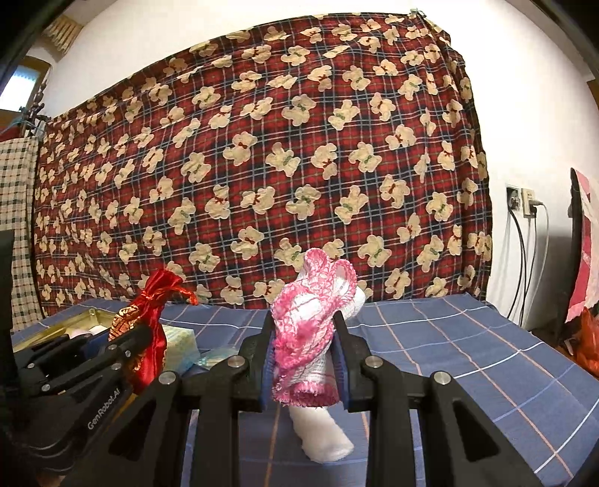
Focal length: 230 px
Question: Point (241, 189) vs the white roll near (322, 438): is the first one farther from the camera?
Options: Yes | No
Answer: Yes

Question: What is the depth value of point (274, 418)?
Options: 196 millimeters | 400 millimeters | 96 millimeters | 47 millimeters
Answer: 196 millimeters

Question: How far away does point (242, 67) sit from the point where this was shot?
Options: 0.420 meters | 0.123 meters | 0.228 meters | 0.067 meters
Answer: 0.420 meters

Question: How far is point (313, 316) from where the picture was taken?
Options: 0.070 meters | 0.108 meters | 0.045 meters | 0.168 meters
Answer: 0.108 meters

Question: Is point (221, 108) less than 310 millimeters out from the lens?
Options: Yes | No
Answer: No

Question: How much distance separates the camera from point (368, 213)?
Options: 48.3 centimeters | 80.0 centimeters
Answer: 48.3 centimeters

